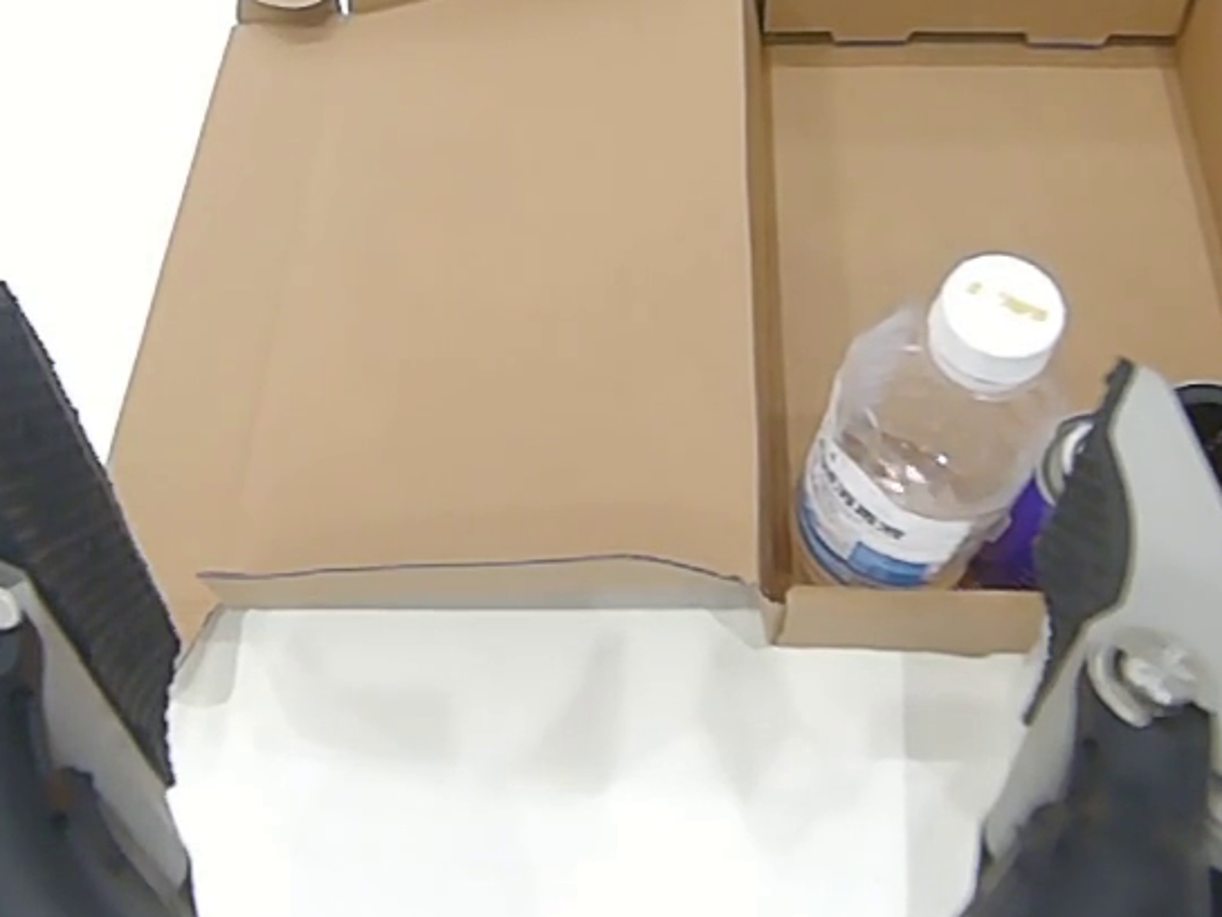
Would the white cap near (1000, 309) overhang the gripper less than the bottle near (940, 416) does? yes
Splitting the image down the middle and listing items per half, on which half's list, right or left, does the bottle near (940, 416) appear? right
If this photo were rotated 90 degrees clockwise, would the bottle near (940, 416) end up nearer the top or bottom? bottom
